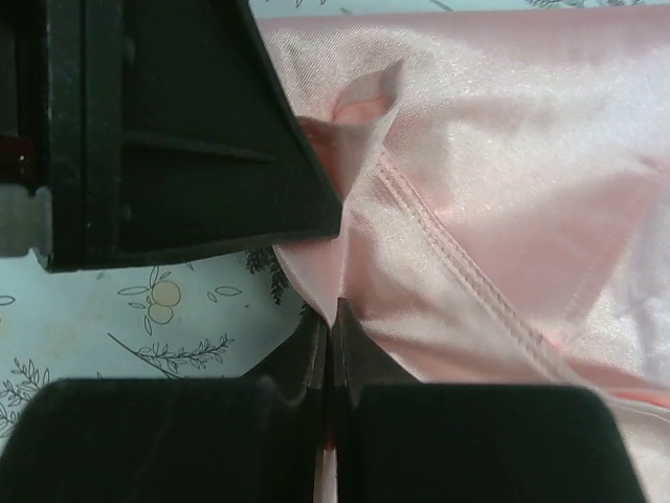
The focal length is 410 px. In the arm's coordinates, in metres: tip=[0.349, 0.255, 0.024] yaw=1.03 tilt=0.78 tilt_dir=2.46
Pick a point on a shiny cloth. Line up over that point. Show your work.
Shiny cloth: at (492, 146)
Going straight down, the gripper lands at: (328, 304)
Offset right in the image: about 0.064 m
Offset up in the image: about 0.061 m
Image right, in the arm's axes = (cos(yaw), sin(yaw)) = (cos(1.03), sin(1.03)) = (0.515, 0.857)
Image up, in the arm's axes = (-sin(yaw), cos(yaw)) = (-0.857, 0.515)
Move = offset right * image right + offset up * image up = 0.064 * (0.515, 0.857) + 0.061 * (-0.857, 0.515) = (-0.019, 0.086) m
New position = tip + move = (0.349, 0.255) + (-0.019, 0.086) = (0.330, 0.341) m
Distance to move = sqrt((-0.019)^2 + 0.086^2) = 0.088 m
Lined up already (within 0.02 m)? 0.088 >= 0.02, so no
